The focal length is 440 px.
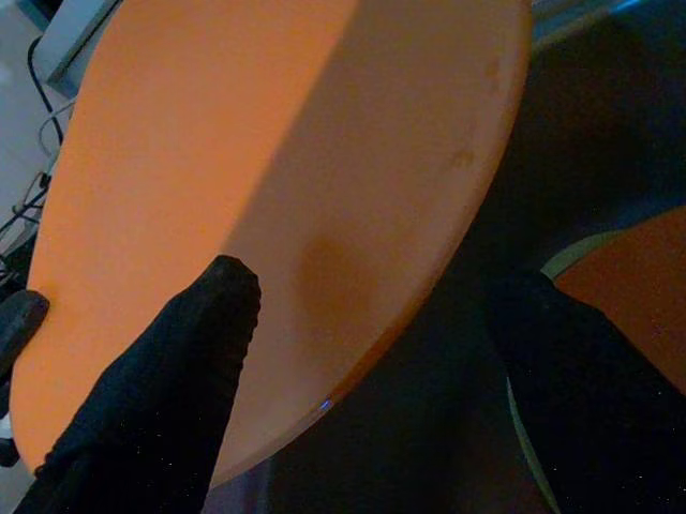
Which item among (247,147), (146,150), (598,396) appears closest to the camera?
(598,396)

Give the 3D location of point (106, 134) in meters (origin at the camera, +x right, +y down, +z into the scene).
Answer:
(-0.124, -0.062, 0.226)

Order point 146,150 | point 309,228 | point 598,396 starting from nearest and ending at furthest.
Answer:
1. point 598,396
2. point 309,228
3. point 146,150

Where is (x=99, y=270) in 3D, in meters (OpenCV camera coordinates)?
(-0.111, 0.009, 0.196)

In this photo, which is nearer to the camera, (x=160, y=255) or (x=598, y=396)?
(x=598, y=396)

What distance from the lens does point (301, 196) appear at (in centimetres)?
13.4

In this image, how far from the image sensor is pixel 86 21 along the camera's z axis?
560 millimetres

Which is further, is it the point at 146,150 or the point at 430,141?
the point at 146,150

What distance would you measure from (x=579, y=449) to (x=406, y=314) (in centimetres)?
4.1

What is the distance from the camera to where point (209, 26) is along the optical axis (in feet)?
0.649

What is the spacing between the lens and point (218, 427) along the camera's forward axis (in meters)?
0.072

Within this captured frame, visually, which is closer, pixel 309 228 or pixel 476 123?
pixel 476 123

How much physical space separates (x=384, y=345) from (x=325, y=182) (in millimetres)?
54

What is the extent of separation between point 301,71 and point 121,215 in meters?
0.114

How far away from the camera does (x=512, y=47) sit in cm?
9.7

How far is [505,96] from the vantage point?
94 millimetres

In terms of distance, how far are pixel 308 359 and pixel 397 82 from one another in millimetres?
79

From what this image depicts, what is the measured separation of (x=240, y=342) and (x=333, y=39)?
11.0 cm

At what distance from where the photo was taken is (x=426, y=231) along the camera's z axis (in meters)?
0.096

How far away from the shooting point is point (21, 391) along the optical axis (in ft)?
0.571

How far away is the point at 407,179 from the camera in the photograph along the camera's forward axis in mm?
106

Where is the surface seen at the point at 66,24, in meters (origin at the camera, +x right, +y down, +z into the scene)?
(-0.370, -0.305, 0.575)

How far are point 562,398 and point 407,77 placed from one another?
3.45 inches
